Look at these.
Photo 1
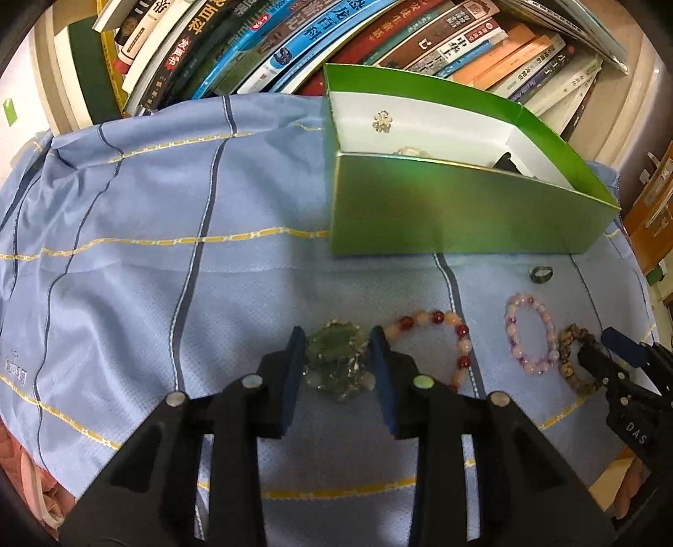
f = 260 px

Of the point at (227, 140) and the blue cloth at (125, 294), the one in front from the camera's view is the blue cloth at (125, 294).
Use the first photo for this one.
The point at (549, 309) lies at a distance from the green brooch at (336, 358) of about 6.6 inches.
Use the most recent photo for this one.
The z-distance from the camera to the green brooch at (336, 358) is 4.9 inches.
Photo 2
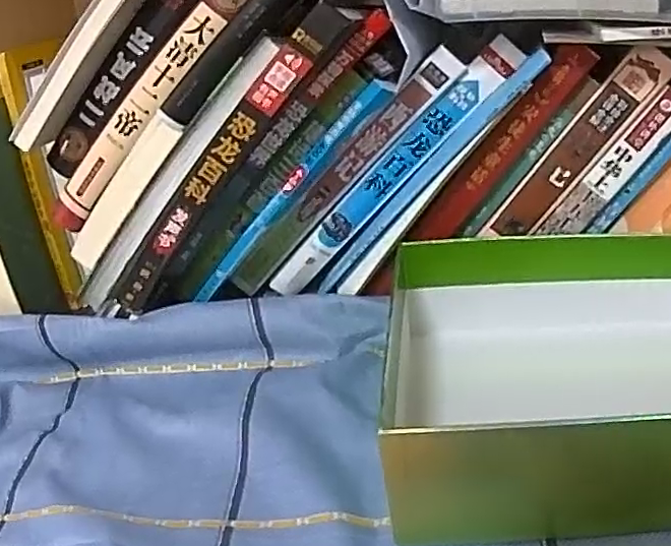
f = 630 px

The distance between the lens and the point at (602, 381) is 14.5 inches.
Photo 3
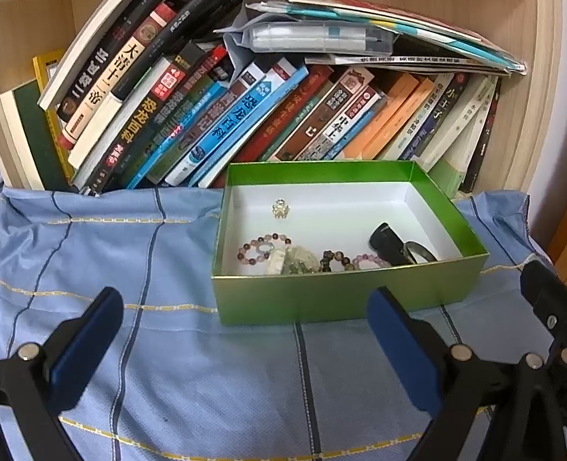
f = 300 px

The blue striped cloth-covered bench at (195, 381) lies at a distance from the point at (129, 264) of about 7.1 inches.
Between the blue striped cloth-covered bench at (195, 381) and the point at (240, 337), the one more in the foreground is the blue striped cloth-covered bench at (195, 381).
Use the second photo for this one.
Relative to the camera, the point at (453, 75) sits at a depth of 15.4 inches.
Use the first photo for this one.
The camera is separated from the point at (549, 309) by 5.8 inches.
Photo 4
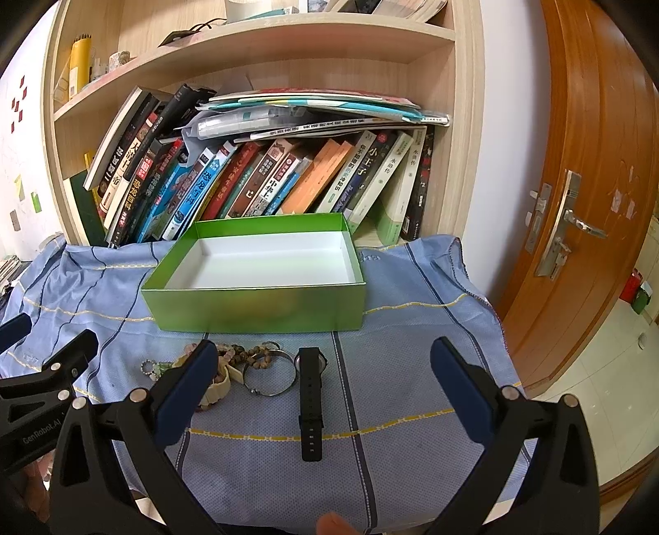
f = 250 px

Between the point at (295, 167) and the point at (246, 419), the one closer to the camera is the point at (246, 419).
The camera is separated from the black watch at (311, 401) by 7.8 inches.
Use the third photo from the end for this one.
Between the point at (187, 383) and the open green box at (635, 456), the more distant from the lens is the point at (187, 383).
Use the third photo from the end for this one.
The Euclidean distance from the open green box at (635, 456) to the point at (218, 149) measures 11.2 inches.
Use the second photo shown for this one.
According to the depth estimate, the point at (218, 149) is 14.7 inches from the camera.
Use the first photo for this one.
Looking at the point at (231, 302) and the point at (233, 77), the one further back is the point at (233, 77).
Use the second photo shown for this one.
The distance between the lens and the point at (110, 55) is 16.5 inches.
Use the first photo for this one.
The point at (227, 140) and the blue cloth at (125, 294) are 7.1 inches apart.
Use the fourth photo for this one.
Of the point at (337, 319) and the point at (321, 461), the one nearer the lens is the point at (321, 461).
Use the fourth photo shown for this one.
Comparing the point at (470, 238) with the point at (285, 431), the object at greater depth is the point at (470, 238).
